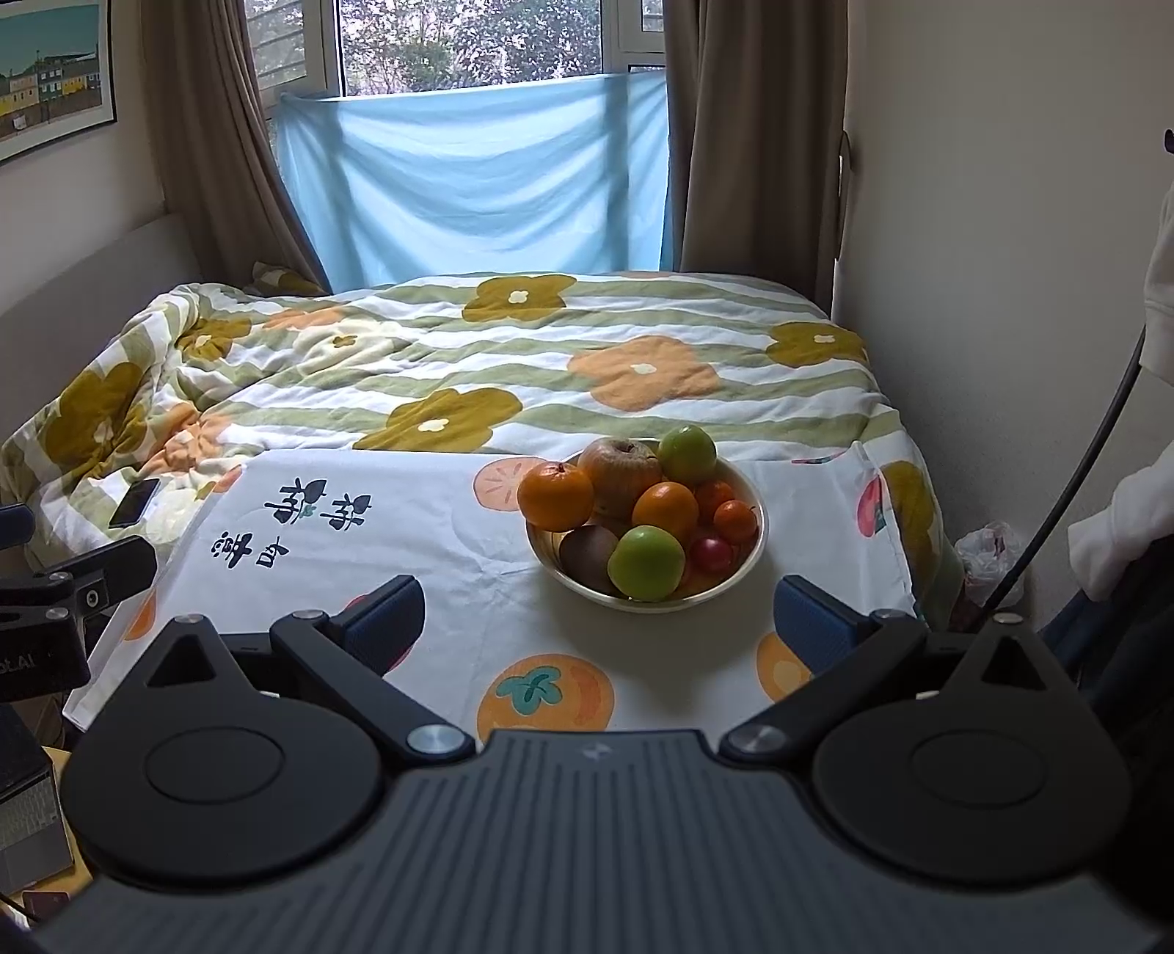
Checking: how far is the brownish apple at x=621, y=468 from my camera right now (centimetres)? 44 cm.
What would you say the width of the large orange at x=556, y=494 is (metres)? 0.06 m.
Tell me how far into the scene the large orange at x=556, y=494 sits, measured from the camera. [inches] 16 in.
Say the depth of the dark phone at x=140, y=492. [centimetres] 80 cm.
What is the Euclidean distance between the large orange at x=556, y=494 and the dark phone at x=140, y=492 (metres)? 0.94 m.
